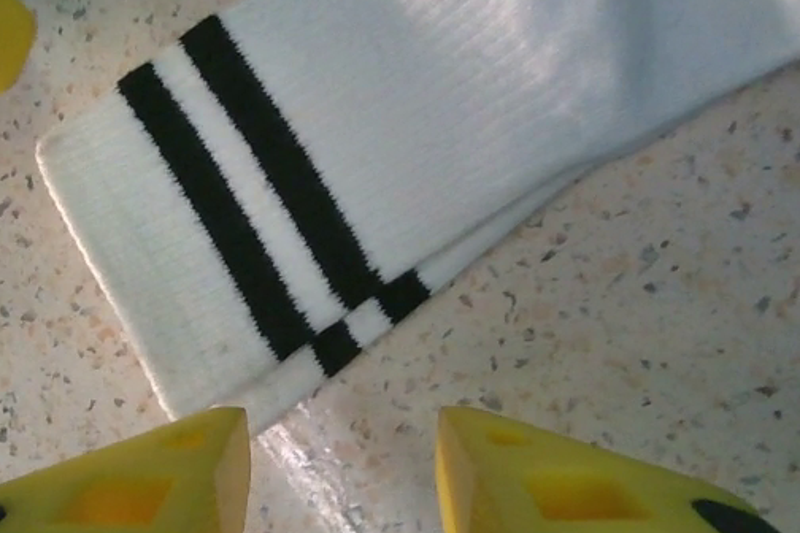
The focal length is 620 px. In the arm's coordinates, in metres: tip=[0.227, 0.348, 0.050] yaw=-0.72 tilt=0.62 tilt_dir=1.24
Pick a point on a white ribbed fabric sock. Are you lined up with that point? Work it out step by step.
White ribbed fabric sock: at (456, 59)
Spot straight below the gripper: (389, 391)
Gap right in the image ≈ 0.016 m
Gap up in the image ≈ 0.068 m
Image right, in the arm's axes = (cos(yaw), sin(yaw)) = (cos(-0.72), sin(-0.72)) = (0.752, -0.659)
Image up, in the arm's axes = (-sin(yaw), cos(yaw)) = (0.659, 0.752)
Move = gap right × image right + gap up × image up = 0.016 × (0.752, -0.659) + 0.068 × (0.659, 0.752) = (0.057, 0.041) m
Target = tip + move = (0.227, 0.348) + (0.057, 0.041) = (0.284, 0.389) m
Length of the move = √(0.057² + 0.041²) = 0.070 m
Lined up (within 0.02 m)? 0.070 ≥ 0.02, so no
